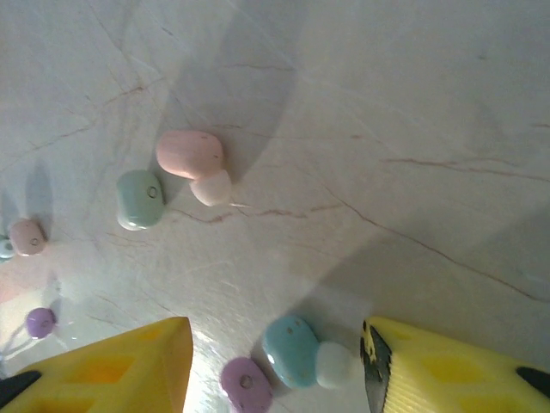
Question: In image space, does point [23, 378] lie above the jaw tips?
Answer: no

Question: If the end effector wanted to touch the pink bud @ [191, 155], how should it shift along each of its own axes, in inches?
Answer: 1.0 left / 1.7 up / 1.0 forward

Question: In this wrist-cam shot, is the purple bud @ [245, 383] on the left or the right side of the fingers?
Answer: left

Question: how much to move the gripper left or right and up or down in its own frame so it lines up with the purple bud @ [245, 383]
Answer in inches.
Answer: 0.4 left / 1.3 down

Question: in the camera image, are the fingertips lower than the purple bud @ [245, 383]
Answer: no

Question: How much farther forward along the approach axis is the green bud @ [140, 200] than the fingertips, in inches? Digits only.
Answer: 1.6

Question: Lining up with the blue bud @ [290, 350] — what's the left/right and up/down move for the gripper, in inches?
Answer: 0.2 right / 0.4 down

